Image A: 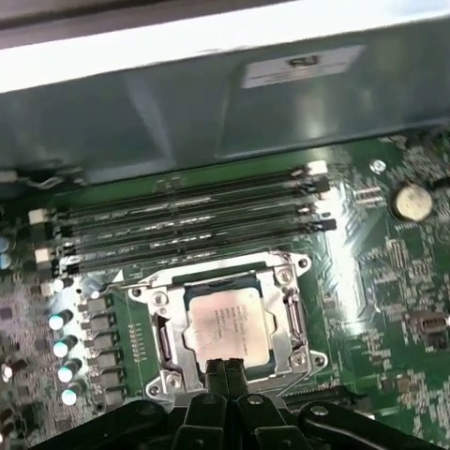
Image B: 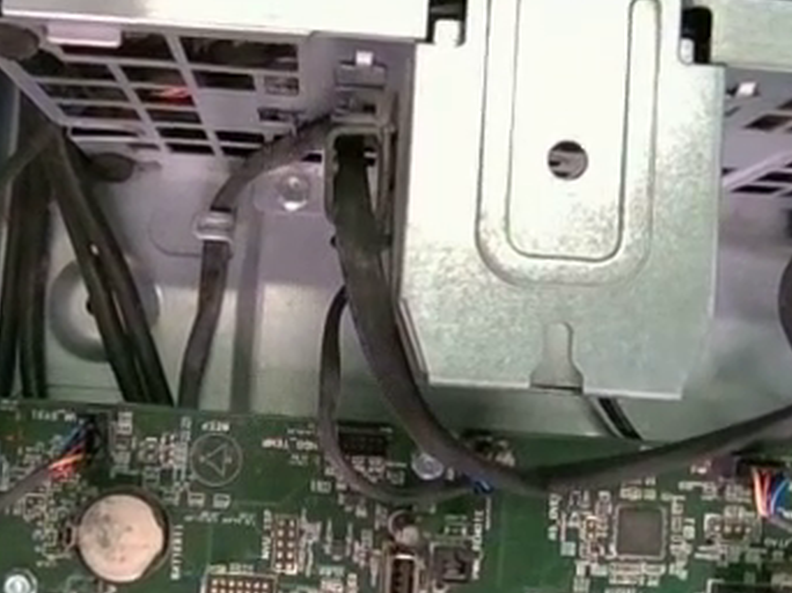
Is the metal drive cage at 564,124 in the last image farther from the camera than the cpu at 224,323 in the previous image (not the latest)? No
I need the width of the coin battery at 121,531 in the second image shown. 2.3 cm
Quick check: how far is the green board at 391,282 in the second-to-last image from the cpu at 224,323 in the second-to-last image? 9.9 cm
